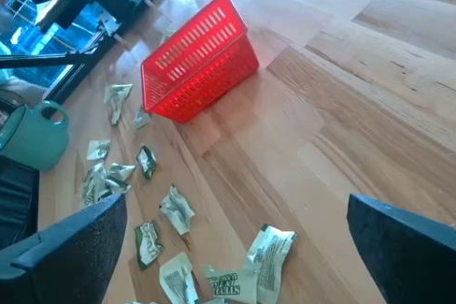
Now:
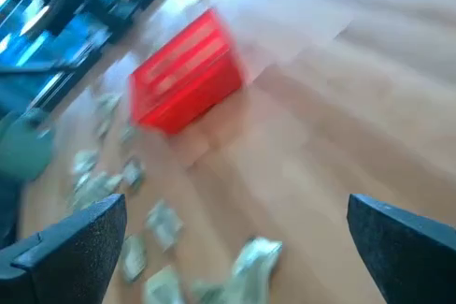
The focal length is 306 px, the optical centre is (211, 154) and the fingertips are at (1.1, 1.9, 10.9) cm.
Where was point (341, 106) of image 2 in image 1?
[357, 91]
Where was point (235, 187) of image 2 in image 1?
[247, 175]
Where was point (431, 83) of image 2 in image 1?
out of view
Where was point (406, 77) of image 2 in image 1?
[429, 59]
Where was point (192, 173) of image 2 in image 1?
[203, 161]
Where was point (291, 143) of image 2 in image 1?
[305, 129]
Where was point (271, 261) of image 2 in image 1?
[285, 249]
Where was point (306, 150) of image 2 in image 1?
[322, 136]
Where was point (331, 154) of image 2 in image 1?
[348, 141]
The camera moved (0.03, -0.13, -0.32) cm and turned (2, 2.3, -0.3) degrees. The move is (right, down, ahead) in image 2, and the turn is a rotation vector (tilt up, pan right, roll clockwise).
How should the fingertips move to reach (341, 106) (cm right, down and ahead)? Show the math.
Same point in image 1: (357, 91)
Lens distortion: small
Corrected for the turn = (357, 91) rotated by (-2, -2.3, 0.3) degrees = (342, 104)
Disparity in y = 104 - 106 = -2 px, too small to triangulate
Depth ≈ 27.7 cm
Right of the camera = (x - centre x) * depth / focal length = (341 - 211) * 27.7 / 306 = 11.8 cm
Down from the camera = (y - centre y) * depth / focal length = (106 - 154) * 27.7 / 306 = -4.3 cm
Offset = (right, down, depth) - fingertips = (11.8, -4.3, 27.7) - (1.1, 1.9, 10.9) = (10.7, -6.2, 16.8) cm
Between the fingers? no
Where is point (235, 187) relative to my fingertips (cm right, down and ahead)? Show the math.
Same point in image 1: (247, 175)
Lens distortion: small
Corrected for the turn = (247, 175) rotated by (-2, -2.3, 0.3) degrees = (235, 186)
Disparity in y = 186 - 187 = -1 px, too small to triangulate
Depth ≈ 30.4 cm
Right of the camera = (x - centre x) * depth / focal length = (235 - 211) * 30.4 / 306 = 2.4 cm
Down from the camera = (y - centre y) * depth / focal length = (187 - 154) * 30.4 / 306 = 3.3 cm
Offset = (right, down, depth) - fingertips = (2.4, 3.3, 30.4) - (1.1, 1.9, 10.9) = (1.3, 1.4, 19.5) cm
Between the fingers? no
